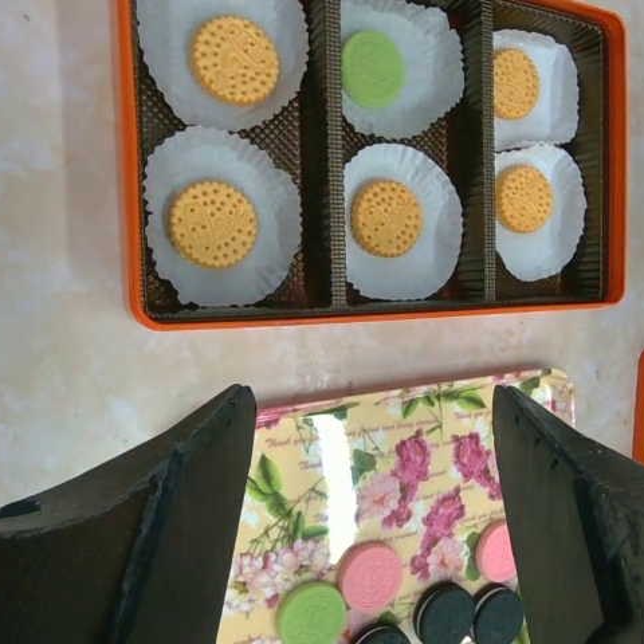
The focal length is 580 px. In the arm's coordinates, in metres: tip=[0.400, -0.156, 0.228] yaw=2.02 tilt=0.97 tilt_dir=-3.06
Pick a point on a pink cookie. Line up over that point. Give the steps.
Pink cookie: pixel (372, 573)
Going straight down, the gripper lands at: (207, 358)
Error right in the picture ≈ 0.104 m
Error up in the picture ≈ -0.143 m
Picture right, in the arm's axes = (cos(yaw), sin(yaw)) = (cos(2.02), sin(2.02)) = (-0.434, 0.901)
Picture up, in the arm's axes = (-sin(yaw), cos(yaw)) = (-0.901, -0.434)
Move = error right × picture right + error up × picture up = 0.104 × (-0.434, 0.901) + (-0.143) × (-0.901, -0.434) = (0.084, 0.156) m
New position = tip + move = (0.400, -0.156) + (0.084, 0.156) = (0.484, 0.000) m
Distance to move = √(0.084² + 0.156²) = 0.177 m
Lined up before the move (within 0.02 m)? 0.177 ≥ 0.02, so no
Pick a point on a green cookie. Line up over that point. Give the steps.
Green cookie: pixel (372, 59)
Going straight down, the gripper lands at: (207, 358)
Error right in the picture ≈ 0.095 m
Error up in the picture ≈ 0.184 m
Picture right, in the arm's axes = (cos(yaw), sin(yaw)) = (cos(2.02), sin(2.02)) = (-0.434, 0.901)
Picture up, in the arm's axes = (-sin(yaw), cos(yaw)) = (-0.901, -0.434)
Move = error right × picture right + error up × picture up = 0.095 × (-0.434, 0.901) + 0.184 × (-0.901, -0.434) = (-0.207, 0.006) m
New position = tip + move = (0.400, -0.156) + (-0.207, 0.006) = (0.193, -0.150) m
Distance to move = √((-0.207)² + 0.006²) = 0.207 m
Lined up before the move (within 0.02 m)? 0.207 ≥ 0.02, so no
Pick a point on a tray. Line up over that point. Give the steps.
Tray: pixel (309, 140)
Going straight down, the gripper lands at: (207, 358)
Error right in the picture ≈ 0.052 m
Error up in the picture ≈ 0.126 m
Picture right, in the arm's axes = (cos(yaw), sin(yaw)) = (cos(2.02), sin(2.02)) = (-0.434, 0.901)
Picture up, in the arm's axes = (-sin(yaw), cos(yaw)) = (-0.901, -0.434)
Move = error right × picture right + error up × picture up = 0.052 × (-0.434, 0.901) + 0.126 × (-0.901, -0.434) = (-0.136, -0.008) m
New position = tip + move = (0.400, -0.156) + (-0.136, -0.008) = (0.264, -0.164) m
Distance to move = √((-0.136)² + (-0.008)²) = 0.136 m
Lined up before the move (within 0.02 m)? 0.136 ≥ 0.02, so no
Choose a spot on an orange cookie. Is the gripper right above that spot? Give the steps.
Orange cookie: pixel (234, 47)
Going straight down, the gripper lands at: (207, 358)
Error right in the picture ≈ 0.008 m
Error up in the picture ≈ 0.171 m
Picture right, in the arm's axes = (cos(yaw), sin(yaw)) = (cos(2.02), sin(2.02)) = (-0.434, 0.901)
Picture up, in the arm's axes = (-sin(yaw), cos(yaw)) = (-0.901, -0.434)
Move = error right × picture right + error up × picture up = 0.008 × (-0.434, 0.901) + 0.171 × (-0.901, -0.434) = (-0.158, -0.067) m
New position = tip + move = (0.400, -0.156) + (-0.158, -0.067) = (0.242, -0.223) m
Distance to move = √((-0.158)² + (-0.067)²) = 0.172 m
Lined up (within 0.02 m)? 0.172 ≥ 0.02, so no
